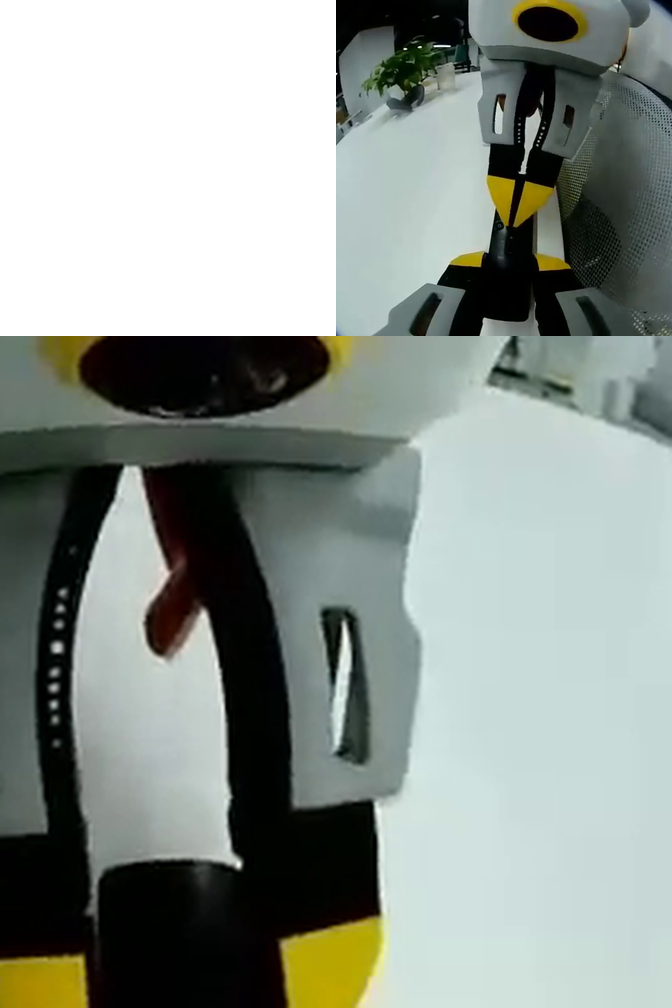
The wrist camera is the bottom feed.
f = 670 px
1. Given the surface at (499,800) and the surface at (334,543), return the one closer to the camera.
the surface at (334,543)
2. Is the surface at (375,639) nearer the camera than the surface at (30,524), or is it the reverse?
the surface at (30,524)
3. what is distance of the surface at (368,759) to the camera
around 12.0 cm
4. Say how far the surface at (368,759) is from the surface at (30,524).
around 7.0 cm
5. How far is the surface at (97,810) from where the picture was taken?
around 18.1 cm
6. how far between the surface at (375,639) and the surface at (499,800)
around 12.6 cm
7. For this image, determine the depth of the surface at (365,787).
around 12.1 cm
